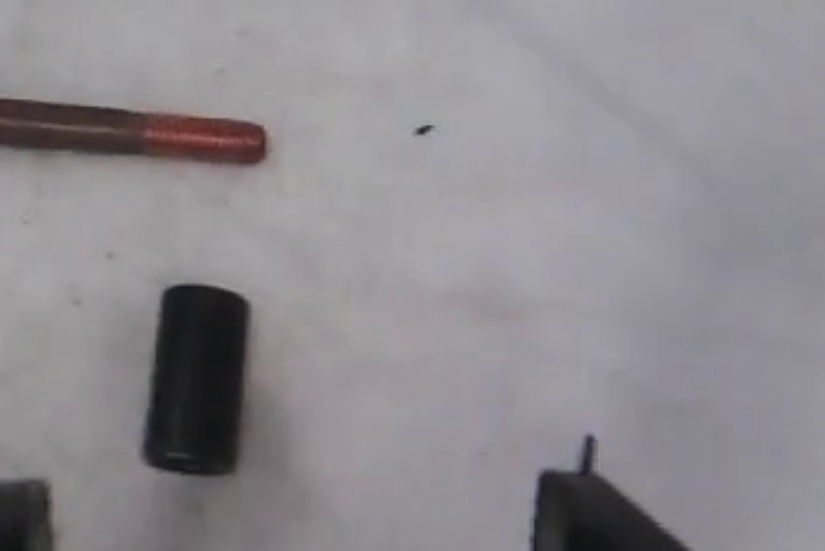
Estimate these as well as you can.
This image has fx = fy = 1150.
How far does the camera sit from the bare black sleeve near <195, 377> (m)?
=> The camera is separated from the bare black sleeve near <195, 377> by 0.216 m.
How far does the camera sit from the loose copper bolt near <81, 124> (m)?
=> The camera is separated from the loose copper bolt near <81, 124> by 0.234 m.
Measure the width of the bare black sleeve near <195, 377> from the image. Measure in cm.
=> Width-wise, the bare black sleeve near <195, 377> comes in at 1.8 cm.
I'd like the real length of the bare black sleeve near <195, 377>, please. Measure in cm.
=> The maximum extent of the bare black sleeve near <195, 377> is roughly 3.6 cm.
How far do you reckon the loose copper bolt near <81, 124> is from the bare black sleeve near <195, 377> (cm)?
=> The actual distance between the loose copper bolt near <81, 124> and the bare black sleeve near <195, 377> is close to 5.8 cm.
